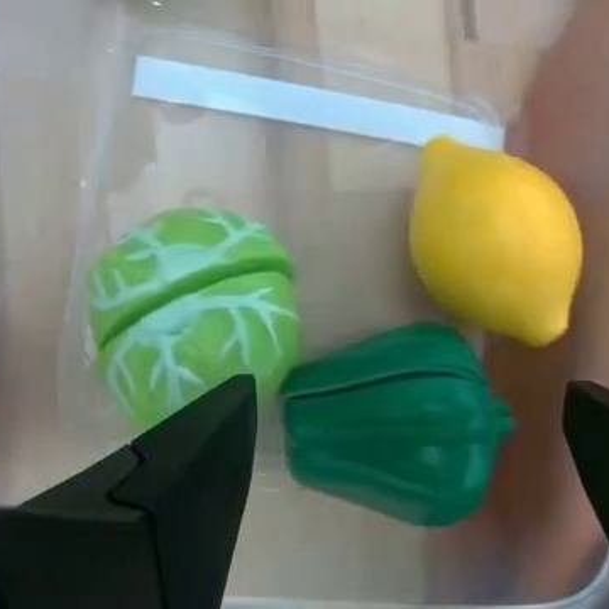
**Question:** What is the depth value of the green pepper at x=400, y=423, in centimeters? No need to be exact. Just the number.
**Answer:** 13

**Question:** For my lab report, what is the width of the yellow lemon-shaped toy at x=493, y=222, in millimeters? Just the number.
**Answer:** 45

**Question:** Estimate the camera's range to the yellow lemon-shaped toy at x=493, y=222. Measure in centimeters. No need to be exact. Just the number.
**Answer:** 14

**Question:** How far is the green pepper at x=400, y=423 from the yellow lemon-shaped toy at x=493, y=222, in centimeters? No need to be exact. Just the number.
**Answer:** 5

